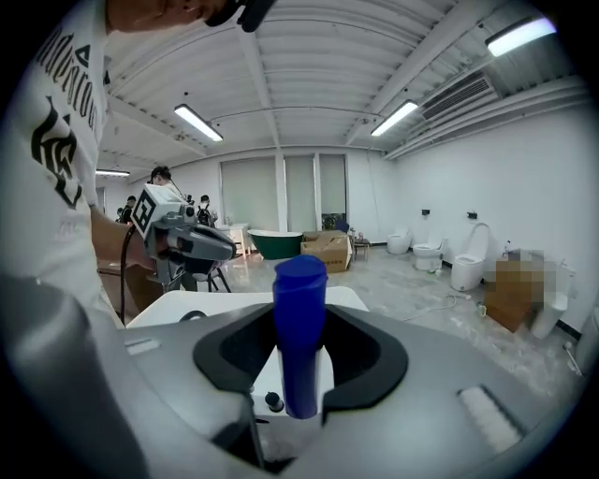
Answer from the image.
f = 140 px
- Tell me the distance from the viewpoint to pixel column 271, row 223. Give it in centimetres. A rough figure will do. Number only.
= 388
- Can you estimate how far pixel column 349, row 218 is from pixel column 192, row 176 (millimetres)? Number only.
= 4790
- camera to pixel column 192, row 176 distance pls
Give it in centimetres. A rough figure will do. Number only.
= 340
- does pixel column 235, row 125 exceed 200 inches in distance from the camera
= No
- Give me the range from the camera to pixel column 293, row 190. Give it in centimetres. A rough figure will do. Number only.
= 375
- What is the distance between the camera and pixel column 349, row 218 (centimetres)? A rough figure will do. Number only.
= 380
